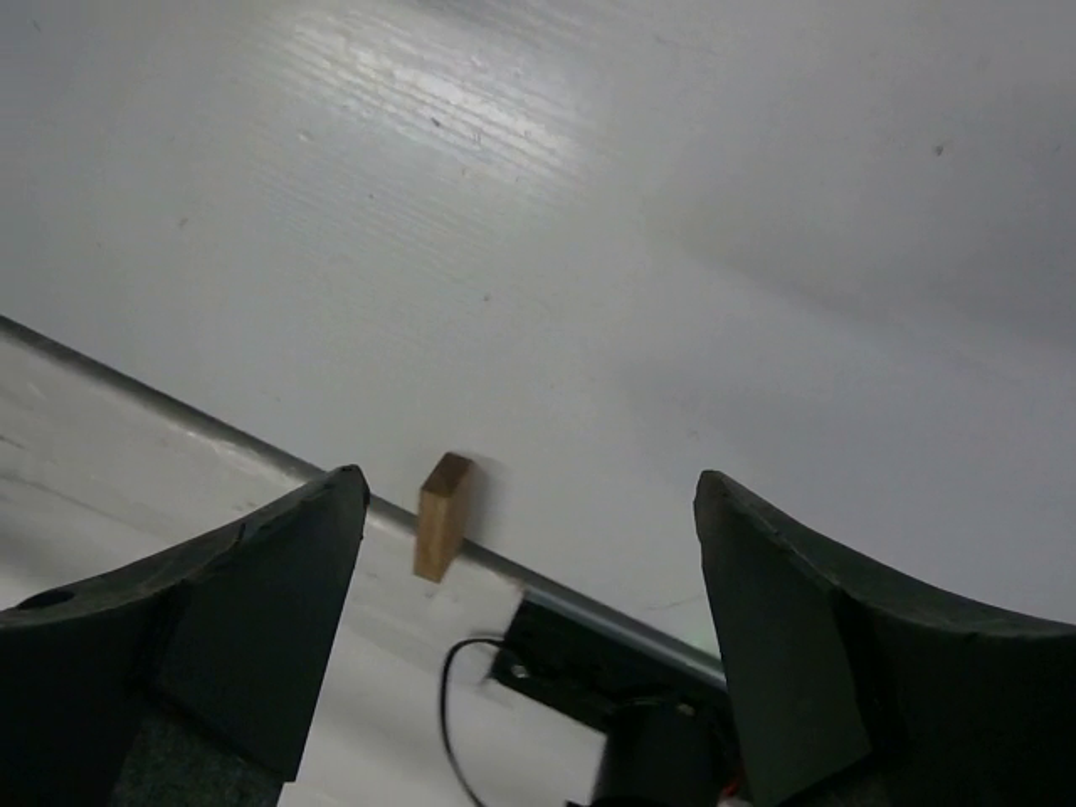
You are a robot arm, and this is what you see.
Relative to the camera, the wood block sits at a depth of 296mm.
The length of the wood block is about 64mm.
